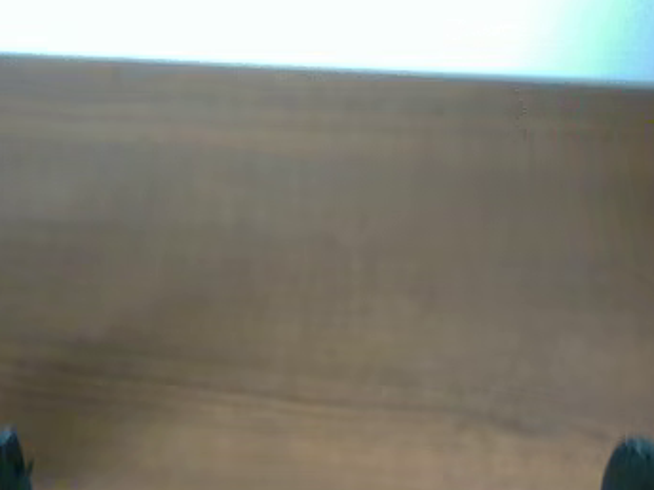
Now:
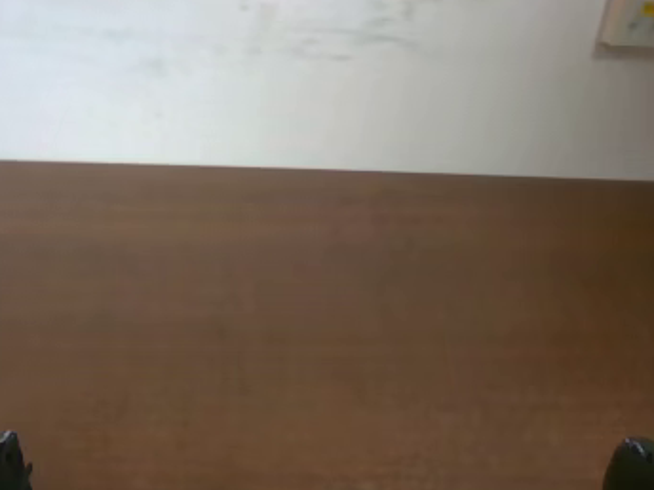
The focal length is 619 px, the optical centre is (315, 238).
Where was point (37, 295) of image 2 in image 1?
[193, 206]
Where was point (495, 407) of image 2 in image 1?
[535, 325]
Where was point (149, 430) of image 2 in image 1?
[283, 326]
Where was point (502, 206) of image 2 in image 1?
[584, 121]
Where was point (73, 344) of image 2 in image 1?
[225, 252]
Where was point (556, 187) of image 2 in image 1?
[643, 98]
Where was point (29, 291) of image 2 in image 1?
[187, 202]
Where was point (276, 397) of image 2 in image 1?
[372, 306]
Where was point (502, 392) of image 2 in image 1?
[543, 313]
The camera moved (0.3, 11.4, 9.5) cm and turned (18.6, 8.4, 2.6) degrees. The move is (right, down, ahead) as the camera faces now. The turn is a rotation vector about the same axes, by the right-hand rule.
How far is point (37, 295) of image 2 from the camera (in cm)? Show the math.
Same point in image 1: (193, 206)
Lens distortion: small
Without the rotation = (193, 206) rotated by (-18.6, -8.4, -2.6) degrees = (91, 423)
Parallax in y = 423 - 295 = 128 px
Pixels from centre = 423 - 238 = 185 px
Depth = (focal length · move down - pixels from centre · move ahead) / parallax = (619 · 11.4 - 185 · 9.5) / 128 = (7056.6 - 1757.5) / 128 = 5299.1 / 128 = 41.4 cm
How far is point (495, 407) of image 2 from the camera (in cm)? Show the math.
Same point in image 1: (535, 325)
Lens distortion: small
Without the rotation = (535, 325) rotated by (-18.6, -8.4, -2.6) degrees = (462, 530)
Parallax in y = 530 - 407 = 123 px
Pixels from centre = 530 - 238 = 292 px
Depth = (focal length · move down - pixels from centre · move ahead) / parallax = (619 · 11.4 - 292 · 9.5) / 123 = (7056.6 - 2774) / 123 = 4282.6 / 123 = 34.8 cm
